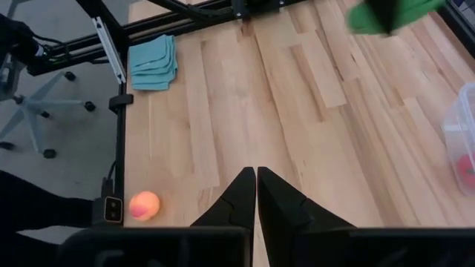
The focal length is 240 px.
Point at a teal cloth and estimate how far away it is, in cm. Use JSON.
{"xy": [154, 65], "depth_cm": 57.1}
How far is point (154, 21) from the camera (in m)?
0.64
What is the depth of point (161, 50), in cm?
58.0
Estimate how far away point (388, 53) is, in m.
0.50
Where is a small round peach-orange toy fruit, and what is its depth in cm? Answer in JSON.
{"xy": [144, 204], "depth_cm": 41.8}
